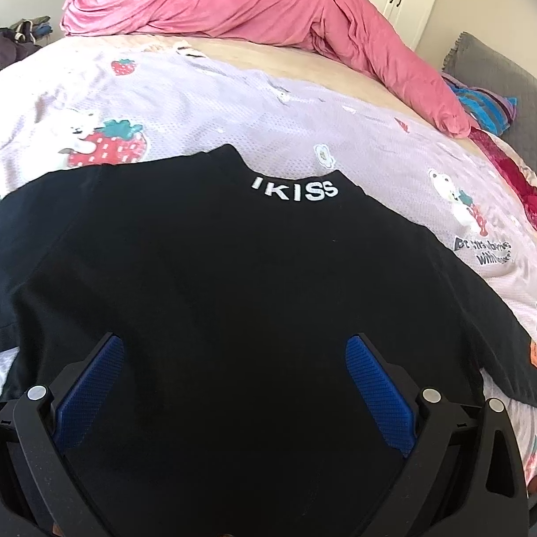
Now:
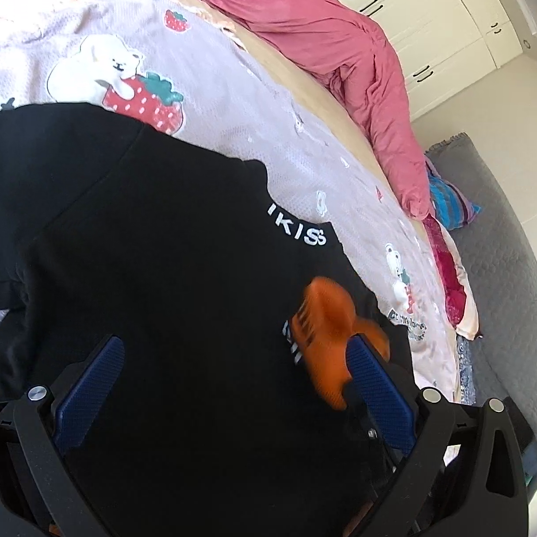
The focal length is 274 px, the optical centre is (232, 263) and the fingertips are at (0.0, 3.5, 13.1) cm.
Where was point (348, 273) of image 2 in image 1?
[381, 214]
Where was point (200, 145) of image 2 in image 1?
[164, 158]
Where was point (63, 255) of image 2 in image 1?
[43, 291]
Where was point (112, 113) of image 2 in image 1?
[74, 170]
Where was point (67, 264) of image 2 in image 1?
[47, 296]
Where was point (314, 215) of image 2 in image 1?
[318, 170]
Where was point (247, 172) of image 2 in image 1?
[215, 160]
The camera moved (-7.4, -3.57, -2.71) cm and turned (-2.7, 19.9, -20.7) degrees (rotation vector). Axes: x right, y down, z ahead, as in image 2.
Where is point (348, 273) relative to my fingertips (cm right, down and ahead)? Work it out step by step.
Match in image 1: (381, 214)
Lens distortion: too large to triangulate
Depth ≈ 32.5 cm
Right of the camera ≈ 14.7 cm
Down from the camera ≈ 1.3 cm
Offset = (right, down, depth) - fingertips = (14.7, 1.3, 32.5) - (0.0, 3.5, 13.1) = (14.7, -2.2, 19.4) cm
Between the fingers? no
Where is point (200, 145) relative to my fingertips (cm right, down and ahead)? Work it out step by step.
Match in image 1: (164, 158)
Lens distortion: small
With the camera's turn undone = (164, 158) rotated by (2.7, -19.9, 20.7) degrees = (103, 88)
Disparity in x = 103 - 200 = -97 px
Pixels from centre = 103 - 232 = -129 px
Depth = (focal length * move right - pixels from centre * move ahead) / disparity = (274 * (-7.4) - (-129) * (-2.71)) / (-97) = (-2027.6 - 349.59) / (-97) = -2377.19 / (-97) = 24.5 cm
Right of the camera ≈ -3.2 cm
Down from the camera ≈ -11.3 cm
Offset = (right, down, depth) - fingertips = (-3.2, -11.3, 24.5) - (0.0, 3.5, 13.1) = (-3.2, -14.8, 11.4) cm
Between the fingers? no
